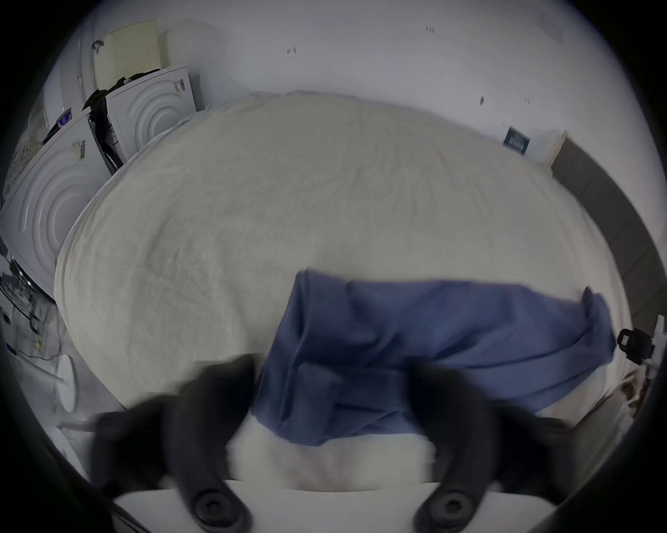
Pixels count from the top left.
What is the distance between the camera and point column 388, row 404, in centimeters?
11.8 cm.
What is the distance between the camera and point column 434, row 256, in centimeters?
19.0 cm.
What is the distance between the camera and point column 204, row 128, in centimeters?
40.9 cm.
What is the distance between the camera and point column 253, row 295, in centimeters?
16.0 cm.
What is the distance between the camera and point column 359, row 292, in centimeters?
16.5 cm.
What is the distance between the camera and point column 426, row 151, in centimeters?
33.5 cm.
